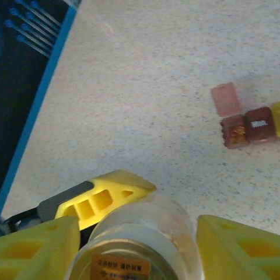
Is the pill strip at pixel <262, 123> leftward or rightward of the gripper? Right, as far as I can tell.
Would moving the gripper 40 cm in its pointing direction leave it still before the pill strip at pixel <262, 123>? No
